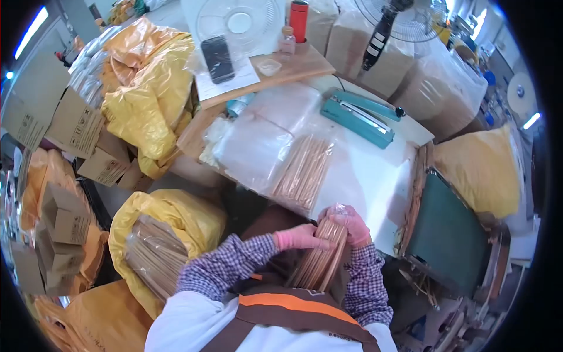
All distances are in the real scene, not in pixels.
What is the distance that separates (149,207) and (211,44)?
504mm

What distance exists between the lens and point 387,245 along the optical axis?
52.3cm

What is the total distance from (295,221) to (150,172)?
0.686 metres

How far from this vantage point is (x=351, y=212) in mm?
387

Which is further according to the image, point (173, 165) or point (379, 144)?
point (173, 165)

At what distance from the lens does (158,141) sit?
599 mm

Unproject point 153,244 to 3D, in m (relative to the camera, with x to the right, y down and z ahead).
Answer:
(-0.379, 0.237, 0.469)

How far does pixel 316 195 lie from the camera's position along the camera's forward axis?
22.03 inches

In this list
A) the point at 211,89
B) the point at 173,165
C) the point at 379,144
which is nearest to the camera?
the point at 211,89

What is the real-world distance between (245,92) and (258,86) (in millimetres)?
49

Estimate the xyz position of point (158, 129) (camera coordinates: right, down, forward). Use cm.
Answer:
(-42.0, -15.8, 58.0)

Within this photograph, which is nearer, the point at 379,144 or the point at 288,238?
the point at 288,238

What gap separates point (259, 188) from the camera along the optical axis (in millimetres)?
581

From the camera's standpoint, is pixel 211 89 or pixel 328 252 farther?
pixel 211 89

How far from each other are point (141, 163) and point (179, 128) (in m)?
0.295

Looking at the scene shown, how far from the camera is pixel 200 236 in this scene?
1.469 ft

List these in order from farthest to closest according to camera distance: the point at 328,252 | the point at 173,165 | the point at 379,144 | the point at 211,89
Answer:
1. the point at 173,165
2. the point at 379,144
3. the point at 211,89
4. the point at 328,252

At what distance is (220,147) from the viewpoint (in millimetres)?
615

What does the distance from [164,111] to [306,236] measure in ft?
2.227

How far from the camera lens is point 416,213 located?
50.8cm

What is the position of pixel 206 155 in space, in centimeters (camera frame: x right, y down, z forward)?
(-23.0, -5.8, 63.1)

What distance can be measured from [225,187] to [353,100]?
769mm

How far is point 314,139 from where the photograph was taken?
0.612m
